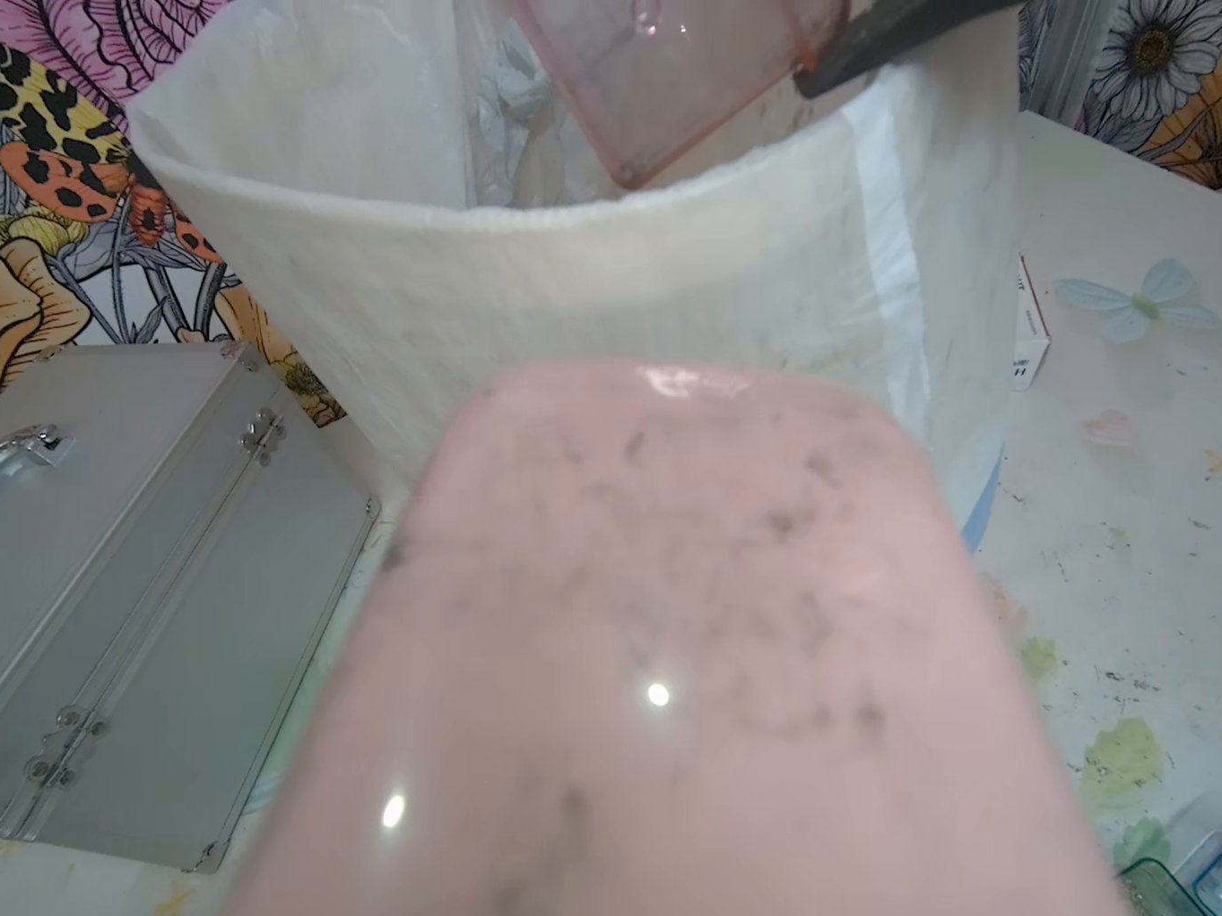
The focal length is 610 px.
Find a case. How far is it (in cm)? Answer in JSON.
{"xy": [71, 617], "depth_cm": 27.8}
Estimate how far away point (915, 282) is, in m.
0.14
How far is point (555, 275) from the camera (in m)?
0.12
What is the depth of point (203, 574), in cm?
34.2
